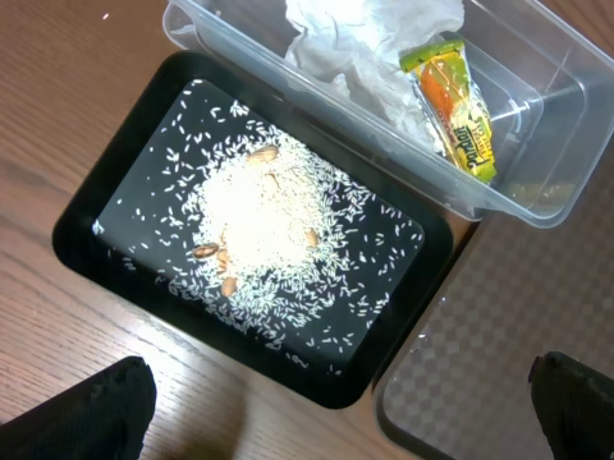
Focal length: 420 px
The picture puts the tray at (132,141) at a depth of 34.4 centimetres.
The tray at (132,141) and the tub at (567,128) sit about 35.2 centimetres from each other.
Seen from the camera, the napkin at (362,38) lies at a depth of 32.1 centimetres.
The z-distance from the camera to the tub at (567,128) is 32.1 centimetres.
Along the camera's viewing axis, the spot at (606,415) is 6.7 centimetres out.
